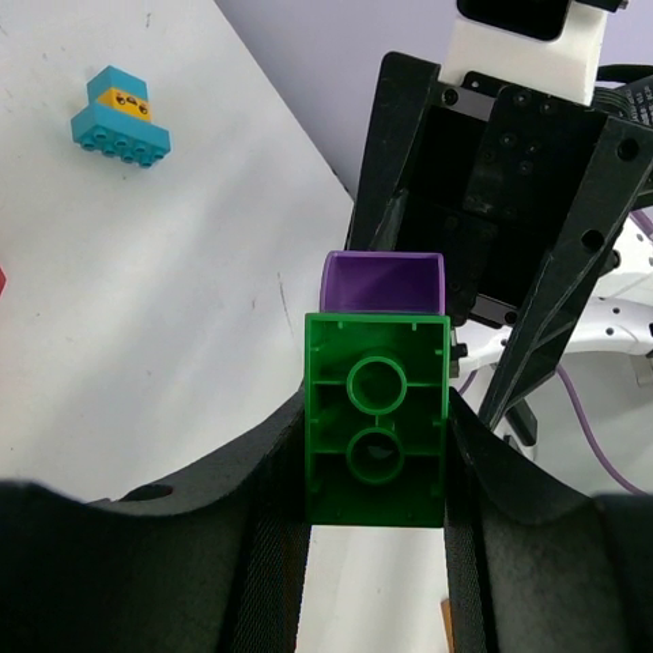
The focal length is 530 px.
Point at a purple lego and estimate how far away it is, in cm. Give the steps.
Location: (365, 282)
Edges: (323, 281), (444, 283)
Size in pixels = sqrt((444 - 323)^2 + (283 - 281)^2) = 121 px
Physical size ≈ 2.9 cm
Depth = focal length * physical size / size in pixels = 530 * 2.9 / 121 = 12.7 cm
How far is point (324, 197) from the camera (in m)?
0.680
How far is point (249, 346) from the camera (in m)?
0.504
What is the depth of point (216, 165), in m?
0.527
